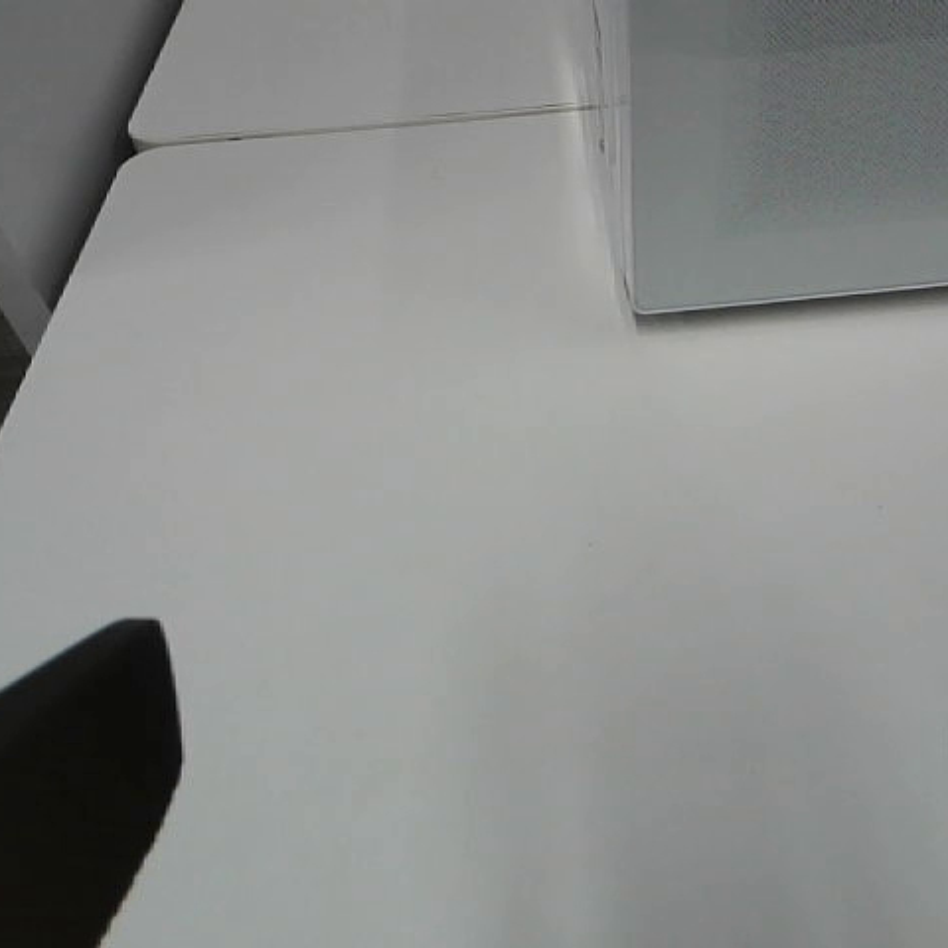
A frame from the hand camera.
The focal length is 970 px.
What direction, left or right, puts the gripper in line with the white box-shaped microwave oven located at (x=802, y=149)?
From the hand's current position, the white box-shaped microwave oven located at (x=802, y=149) is to the right.
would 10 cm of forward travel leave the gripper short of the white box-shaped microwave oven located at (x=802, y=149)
Yes.
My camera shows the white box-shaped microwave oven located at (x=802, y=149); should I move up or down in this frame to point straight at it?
In the gripper's camera frame, the direction toward the white box-shaped microwave oven located at (x=802, y=149) is up.
